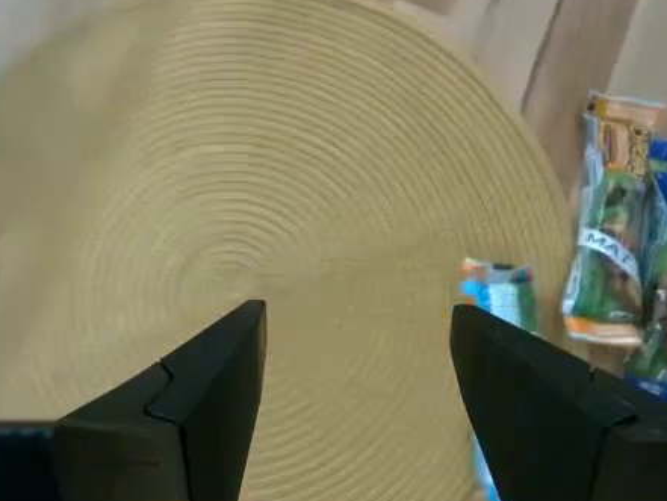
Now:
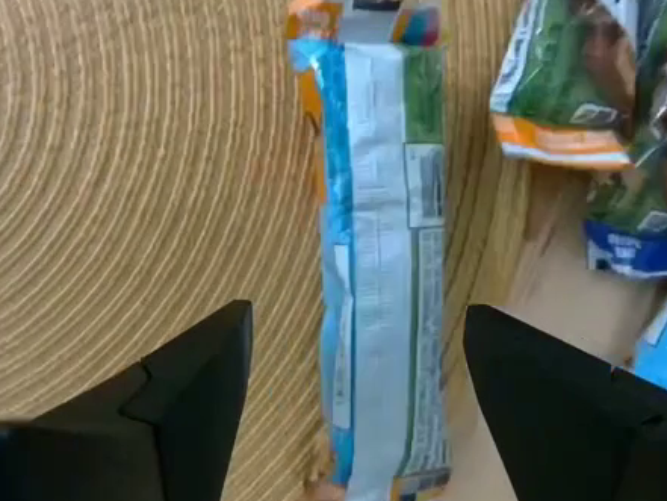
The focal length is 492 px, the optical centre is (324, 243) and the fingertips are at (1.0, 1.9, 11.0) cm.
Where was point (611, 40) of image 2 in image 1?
[623, 279]
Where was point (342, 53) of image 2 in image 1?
[487, 288]
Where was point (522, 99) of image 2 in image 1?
[579, 307]
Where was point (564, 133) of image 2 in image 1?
[606, 326]
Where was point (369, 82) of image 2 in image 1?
[501, 301]
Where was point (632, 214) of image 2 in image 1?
[651, 371]
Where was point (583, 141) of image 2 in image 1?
[615, 330]
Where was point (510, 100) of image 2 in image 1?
[573, 307]
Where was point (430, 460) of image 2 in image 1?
out of view
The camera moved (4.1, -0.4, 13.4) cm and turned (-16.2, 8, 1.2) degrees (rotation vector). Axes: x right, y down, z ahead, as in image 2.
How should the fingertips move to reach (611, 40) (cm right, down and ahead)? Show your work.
In image 1: (623, 279)
Lens distortion: small
Without the rotation = (623, 279) rotated by (16.2, -8, -1.2) degrees = (540, 135)
Disparity in y = 135 - 40 = 95 px
Pixels from centre = 135 - 243 = -108 px
Depth = (focal length · move down - pixels from centre · move ahead) / disparity = (492 · (-0.4) - (-108) · 13.4) / 95 = (-196.8 - (-1447.2)) / 95 = 1250.4 / 95 = 13.2 cm
Right of the camera = (x - centre x) · depth / focal length = (611 - 324) · 13.2 / 492 = 7.7 cm
Down from the camera = (y - centre y) · depth / focal length = (40 - 243) · 13.2 / 492 = -5.4 cm
From the fingertips = (right, down, depth) - fingertips = (7.7, -5.4, 13.2) - (1.0, 1.9, 11.0) = (6.7, -7.3, 2.2) cm
Would the fingertips close on that exact spot? no
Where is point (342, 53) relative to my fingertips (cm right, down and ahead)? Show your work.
In image 1: (487, 288)
Lens distortion: small
Without the rotation = (487, 288) rotated by (16.2, -8, -1.2) degrees = (415, 146)
Disparity in y = 146 - 53 = 93 px
Pixels from centre = 146 - 243 = -97 px
Depth = (focal length · move down - pixels from centre · move ahead) / disparity = (492 · (-0.4) - (-97) · 13.4) / 93 = (-196.8 - (-1299.8)) / 93 = 1103 / 93 = 11.9 cm
Right of the camera = (x - centre x) · depth / focal length = (342 - 324) · 11.9 / 492 = 0.4 cm
Down from the camera = (y - centre y) · depth / focal length = (53 - 243) · 11.9 / 492 = -4.6 cm
From the fingertips = (right, down, depth) - fingertips = (0.4, -4.6, 11.9) - (1.0, 1.9, 11.0) = (-0.6, -6.5, 0.9) cm
Would the fingertips close on that exact spot? no
